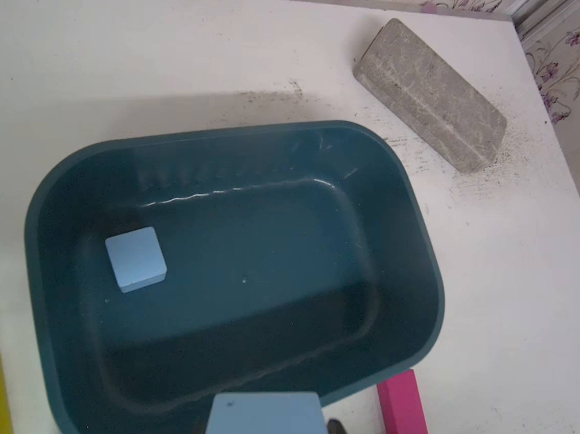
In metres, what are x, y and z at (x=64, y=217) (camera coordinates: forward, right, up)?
(0.192, -0.131, -0.001)

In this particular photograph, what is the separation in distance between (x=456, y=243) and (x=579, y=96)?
0.340 metres

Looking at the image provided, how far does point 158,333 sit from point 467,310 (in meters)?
0.281

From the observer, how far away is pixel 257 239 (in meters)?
0.272

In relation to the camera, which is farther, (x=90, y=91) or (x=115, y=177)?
(x=90, y=91)

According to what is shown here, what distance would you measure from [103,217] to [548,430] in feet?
1.412

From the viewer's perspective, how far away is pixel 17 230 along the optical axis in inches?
8.44

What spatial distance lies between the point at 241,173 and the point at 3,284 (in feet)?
0.562

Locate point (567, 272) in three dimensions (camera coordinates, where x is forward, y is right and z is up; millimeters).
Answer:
(403, 309, -60)

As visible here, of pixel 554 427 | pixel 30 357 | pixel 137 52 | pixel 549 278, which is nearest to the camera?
pixel 30 357

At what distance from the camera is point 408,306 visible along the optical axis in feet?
0.864

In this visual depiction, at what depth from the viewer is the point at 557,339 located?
368 mm

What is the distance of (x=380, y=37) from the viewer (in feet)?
1.148

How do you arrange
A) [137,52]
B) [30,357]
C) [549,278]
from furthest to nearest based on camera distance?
[549,278] > [137,52] > [30,357]

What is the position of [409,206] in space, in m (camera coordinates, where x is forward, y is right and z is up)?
(0.260, 0.086, 0.006)

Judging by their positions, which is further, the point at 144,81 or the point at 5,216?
the point at 144,81

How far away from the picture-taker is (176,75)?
0.957 ft

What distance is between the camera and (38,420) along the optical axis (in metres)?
0.189

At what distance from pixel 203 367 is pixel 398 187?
18.7cm

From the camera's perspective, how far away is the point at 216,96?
30.0 cm

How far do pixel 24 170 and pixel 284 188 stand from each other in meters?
0.189

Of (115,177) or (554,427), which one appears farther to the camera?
(554,427)

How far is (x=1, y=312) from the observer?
7.80 inches
